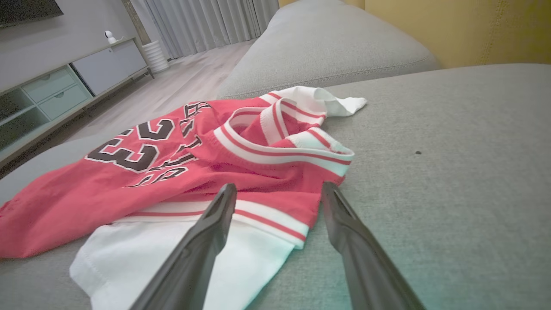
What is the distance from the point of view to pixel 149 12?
3074mm

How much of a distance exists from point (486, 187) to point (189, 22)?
4.02 meters

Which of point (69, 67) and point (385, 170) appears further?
point (69, 67)

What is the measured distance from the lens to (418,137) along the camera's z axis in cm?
18.5

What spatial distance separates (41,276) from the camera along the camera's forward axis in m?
0.17

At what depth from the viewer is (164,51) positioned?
11.160 ft

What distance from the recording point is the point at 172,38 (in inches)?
129.83

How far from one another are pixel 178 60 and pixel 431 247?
4.07 meters

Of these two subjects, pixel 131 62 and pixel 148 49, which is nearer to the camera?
pixel 131 62

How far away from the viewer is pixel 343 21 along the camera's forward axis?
0.74 m

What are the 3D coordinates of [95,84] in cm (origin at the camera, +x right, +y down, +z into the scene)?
(-169.3, -82.5, 193.0)

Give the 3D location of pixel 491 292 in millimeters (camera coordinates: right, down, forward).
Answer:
(107, 60, 99)

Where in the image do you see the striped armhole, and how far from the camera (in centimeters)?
(276,215), 14.9 centimeters

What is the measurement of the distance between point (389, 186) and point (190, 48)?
4.05 m

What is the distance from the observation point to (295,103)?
217 mm

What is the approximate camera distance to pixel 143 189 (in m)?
0.18

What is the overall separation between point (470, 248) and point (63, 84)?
100.44 inches

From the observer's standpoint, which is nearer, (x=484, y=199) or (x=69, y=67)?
(x=484, y=199)
